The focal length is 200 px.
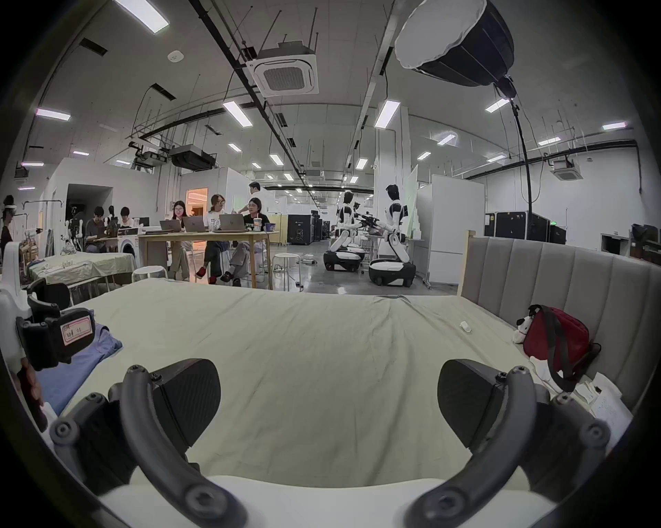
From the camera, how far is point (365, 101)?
11.966ft

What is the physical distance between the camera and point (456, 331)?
563 mm

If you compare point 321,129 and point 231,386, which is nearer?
point 231,386

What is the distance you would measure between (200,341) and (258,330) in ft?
0.60

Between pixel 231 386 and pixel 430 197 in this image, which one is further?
pixel 430 197

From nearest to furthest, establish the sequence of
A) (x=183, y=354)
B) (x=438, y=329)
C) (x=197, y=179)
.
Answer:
(x=183, y=354) → (x=438, y=329) → (x=197, y=179)

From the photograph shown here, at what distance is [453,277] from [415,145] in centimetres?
612.9

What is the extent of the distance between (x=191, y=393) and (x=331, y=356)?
17.59 inches

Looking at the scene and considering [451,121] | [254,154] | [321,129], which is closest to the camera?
[451,121]

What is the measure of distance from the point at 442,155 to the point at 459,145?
107.3cm

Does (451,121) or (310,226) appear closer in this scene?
(451,121)

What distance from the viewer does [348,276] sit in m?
3.35

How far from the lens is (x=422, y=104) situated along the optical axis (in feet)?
13.74

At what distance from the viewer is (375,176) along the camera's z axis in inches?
219.94

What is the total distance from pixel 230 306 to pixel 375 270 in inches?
91.85

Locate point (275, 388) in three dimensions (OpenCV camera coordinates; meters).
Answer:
(-0.112, 0.253, 0.336)

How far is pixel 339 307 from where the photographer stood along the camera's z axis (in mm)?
794

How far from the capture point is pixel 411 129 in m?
5.44

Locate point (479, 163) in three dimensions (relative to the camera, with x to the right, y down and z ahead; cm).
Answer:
(631.9, -432.0, 603.4)

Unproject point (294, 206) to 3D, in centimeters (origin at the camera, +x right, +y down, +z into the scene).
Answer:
(-157.5, -248.2, 810.9)

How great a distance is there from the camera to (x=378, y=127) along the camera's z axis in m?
3.83

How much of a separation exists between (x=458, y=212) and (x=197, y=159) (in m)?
7.38

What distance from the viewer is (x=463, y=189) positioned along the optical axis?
246.6cm
